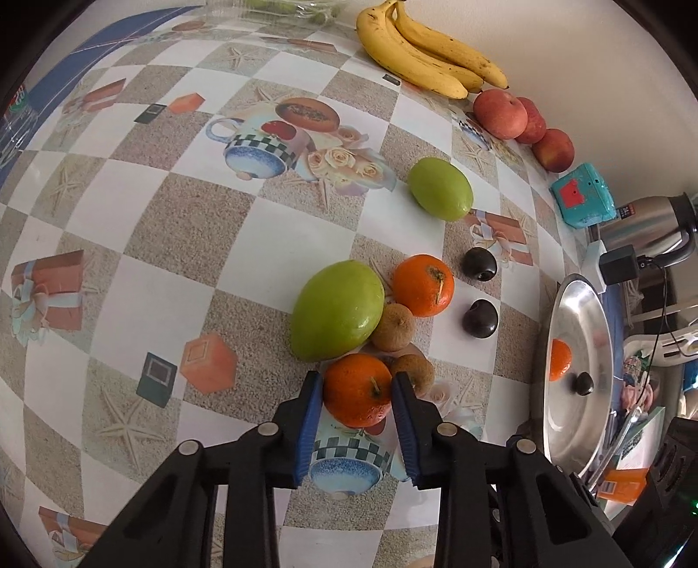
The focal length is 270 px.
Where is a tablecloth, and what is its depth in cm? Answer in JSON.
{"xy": [131, 245], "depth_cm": 11.2}
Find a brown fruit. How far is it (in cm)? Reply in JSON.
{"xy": [393, 328], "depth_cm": 13.6}
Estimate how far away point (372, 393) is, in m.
0.116
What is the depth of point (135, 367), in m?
0.103
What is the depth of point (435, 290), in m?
0.138
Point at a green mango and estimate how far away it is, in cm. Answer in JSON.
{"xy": [337, 310], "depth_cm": 11.5}
